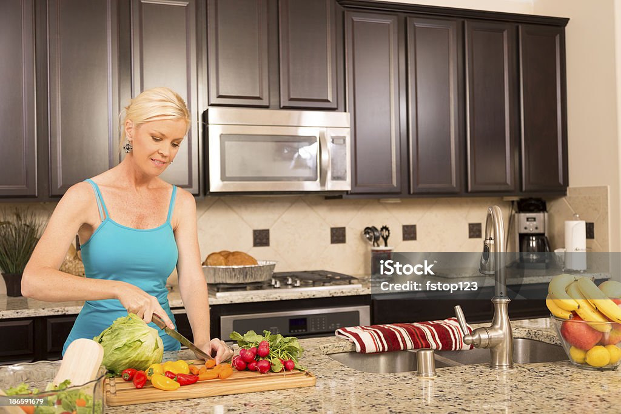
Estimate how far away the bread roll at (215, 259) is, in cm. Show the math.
Edge pixels: (203, 262), (225, 262)
Actual span ≈ 11.2 cm
Span in pixels = 225 − 203 = 22 px
Focal length ≈ 630 px
Depth = focal length × actual span / span in pixels = 630 × 11.2 / 22 = 320.7 cm
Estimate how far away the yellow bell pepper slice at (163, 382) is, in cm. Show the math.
Edge pixels: (150, 377), (179, 387)
Actual span ≈ 6.7 cm
Span in pixels = √((179 − 150)² + (387 − 377)²) = 31 px
Depth = focal length × actual span / span in pixels = 630 × 6.7 / 31 = 136.2 cm
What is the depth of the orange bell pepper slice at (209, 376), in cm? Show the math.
Edge pixels: (198, 376), (217, 373)
Actual span ≈ 4.5 cm
Span in pixels = √((217 − 198)² + (376 − 373)²) = 19 px
Depth = focal length × actual span / span in pixels = 630 × 4.5 / 19 = 149.2 cm
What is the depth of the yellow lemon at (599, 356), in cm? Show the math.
Edge pixels: (585, 356), (610, 356)
Actual span ≈ 6.4 cm
Span in pixels = 610 − 585 = 25 px
Depth = focal length × actual span / span in pixels = 630 × 6.4 / 25 = 161.3 cm
